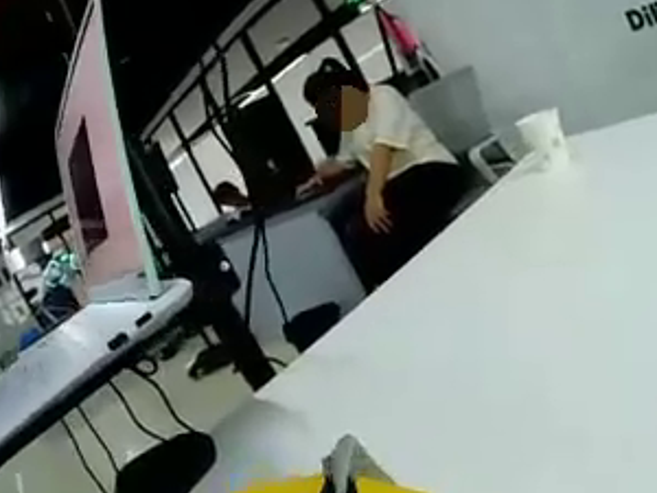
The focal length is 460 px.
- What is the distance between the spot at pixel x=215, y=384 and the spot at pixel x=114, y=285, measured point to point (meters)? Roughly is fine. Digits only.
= 2.37
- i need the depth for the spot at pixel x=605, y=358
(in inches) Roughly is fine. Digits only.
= 9
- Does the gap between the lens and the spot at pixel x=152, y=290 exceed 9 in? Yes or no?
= yes
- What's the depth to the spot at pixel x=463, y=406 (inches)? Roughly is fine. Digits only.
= 10
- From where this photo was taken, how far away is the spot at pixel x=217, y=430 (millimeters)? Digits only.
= 376
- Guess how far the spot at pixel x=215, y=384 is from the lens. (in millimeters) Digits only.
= 2582
